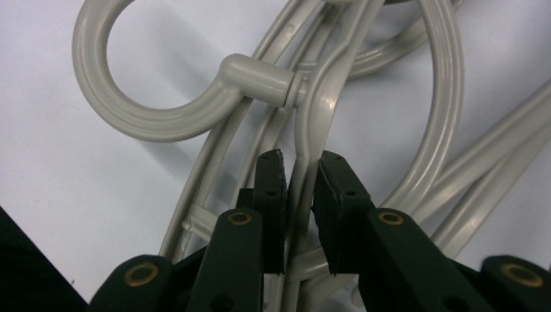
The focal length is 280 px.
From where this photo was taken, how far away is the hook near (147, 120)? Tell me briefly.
96mm or so.
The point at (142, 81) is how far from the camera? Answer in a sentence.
It's roughly 135mm from the lens.
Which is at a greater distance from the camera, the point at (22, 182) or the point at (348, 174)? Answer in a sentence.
The point at (22, 182) lies farther out.
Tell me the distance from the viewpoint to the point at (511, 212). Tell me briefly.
Looks like 117mm.
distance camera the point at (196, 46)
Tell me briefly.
Maybe 134mm.
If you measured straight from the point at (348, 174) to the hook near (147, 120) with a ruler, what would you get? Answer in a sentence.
They're about 69mm apart.
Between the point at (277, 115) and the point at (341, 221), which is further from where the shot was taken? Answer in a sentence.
That's the point at (277, 115).
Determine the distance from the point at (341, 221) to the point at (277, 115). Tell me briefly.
About 64mm.
